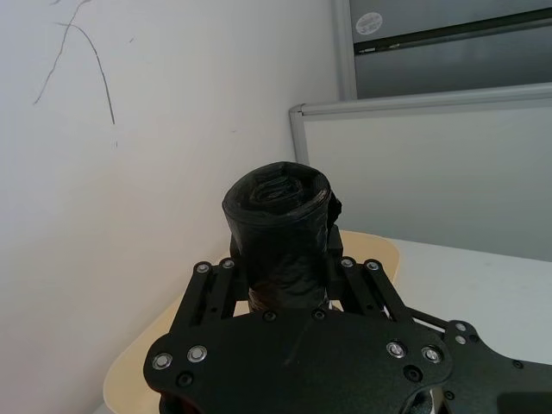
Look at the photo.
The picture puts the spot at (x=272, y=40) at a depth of 68 cm.
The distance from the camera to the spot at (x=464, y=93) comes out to 58 cm.
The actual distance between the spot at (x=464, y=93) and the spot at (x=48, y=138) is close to 62 cm.
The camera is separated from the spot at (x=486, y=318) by 49 cm.
